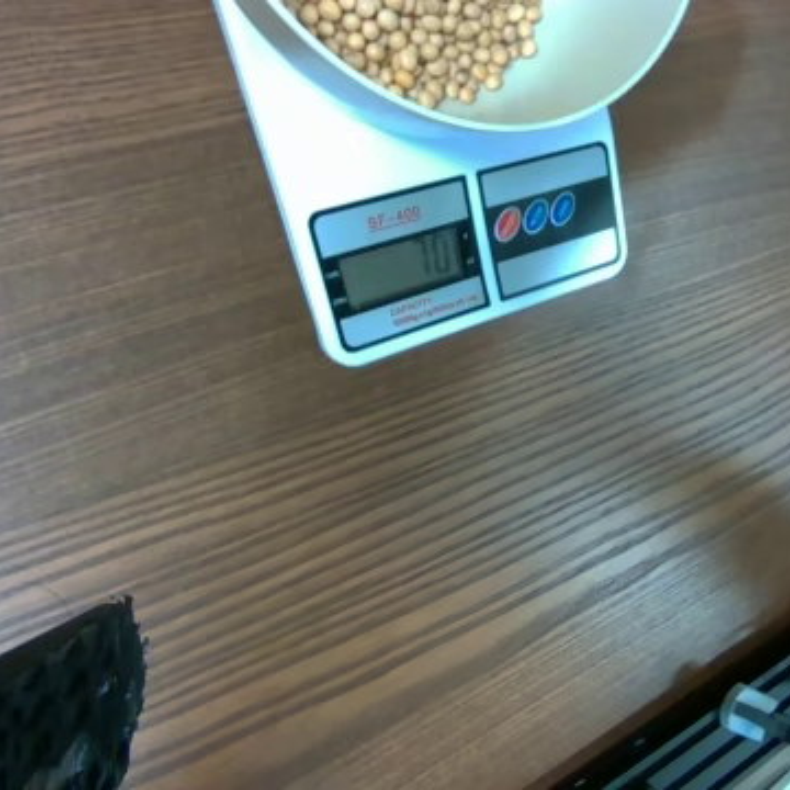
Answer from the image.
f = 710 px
Operator: Is the bowl located at [602, 36] closer to the image's right edge than to its left edge?
Robot: Yes.
Operator: Within the frame, could more equal-width items be lined up side by side to the left of the bowl located at [602, 36] than to its right?
Robot: Yes.
